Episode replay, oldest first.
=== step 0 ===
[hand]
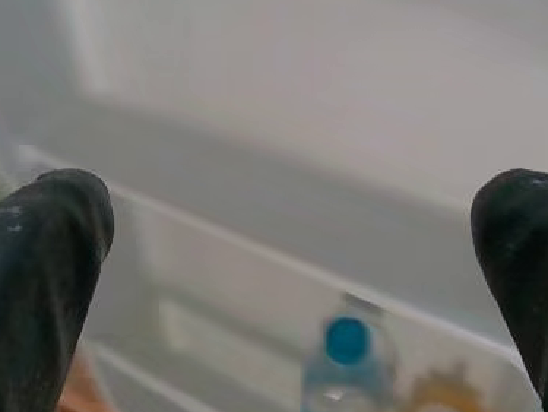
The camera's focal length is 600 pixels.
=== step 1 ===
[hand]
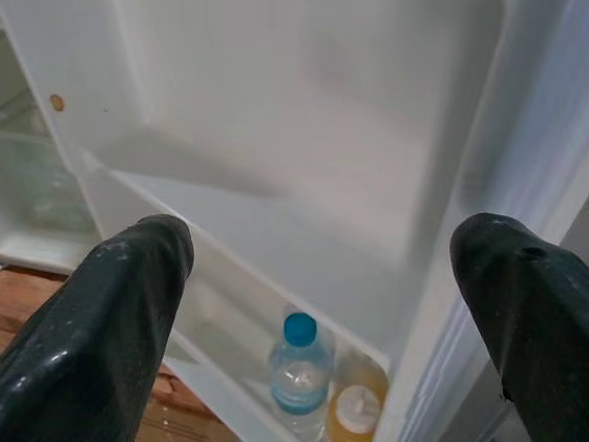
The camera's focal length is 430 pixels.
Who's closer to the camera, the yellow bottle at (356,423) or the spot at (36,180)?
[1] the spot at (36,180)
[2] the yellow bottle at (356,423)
[2] the yellow bottle at (356,423)
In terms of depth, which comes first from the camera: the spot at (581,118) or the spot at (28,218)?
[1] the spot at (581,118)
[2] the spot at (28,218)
[1] the spot at (581,118)
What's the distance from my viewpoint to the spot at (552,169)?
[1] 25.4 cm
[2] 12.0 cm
[2] 12.0 cm
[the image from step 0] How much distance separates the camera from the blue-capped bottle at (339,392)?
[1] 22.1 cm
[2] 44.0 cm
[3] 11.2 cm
[2] 44.0 cm
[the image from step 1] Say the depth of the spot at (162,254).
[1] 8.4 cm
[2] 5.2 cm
[1] 8.4 cm
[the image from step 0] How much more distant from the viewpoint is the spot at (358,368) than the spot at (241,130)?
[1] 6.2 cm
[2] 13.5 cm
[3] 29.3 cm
[1] 6.2 cm
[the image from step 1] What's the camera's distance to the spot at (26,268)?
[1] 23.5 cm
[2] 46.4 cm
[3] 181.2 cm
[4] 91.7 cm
[4] 91.7 cm
